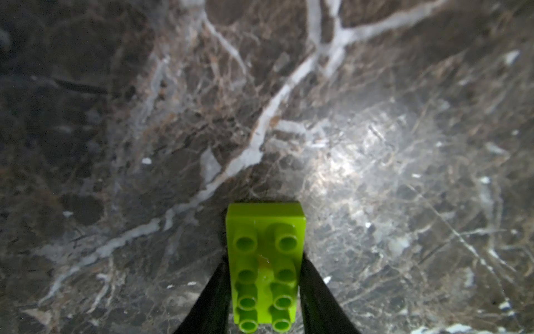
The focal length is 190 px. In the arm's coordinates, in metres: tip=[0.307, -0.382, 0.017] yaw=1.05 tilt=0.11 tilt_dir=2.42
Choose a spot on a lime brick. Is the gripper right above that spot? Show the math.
Lime brick: at (266, 228)
Spot straight below the gripper: (262, 268)
Error right in the image ≈ 0.001 m
Error up in the image ≈ 0.031 m
Image right, in the arm's axes = (cos(yaw), sin(yaw)) = (cos(1.05), sin(1.05)) = (0.498, 0.867)
Image up, in the arm's axes = (-sin(yaw), cos(yaw)) = (-0.867, 0.498)
Move = error right · image right + error up · image up = 0.001 · (0.498, 0.867) + 0.031 · (-0.867, 0.498) = (-0.026, 0.016) m
Goal = tip + move = (0.307, -0.382) + (-0.026, 0.016) = (0.281, -0.366) m
Length of the move = √((-0.026)² + 0.016²) = 0.031 m
Lined up (within 0.02 m)? 0.031 ≥ 0.02, so no
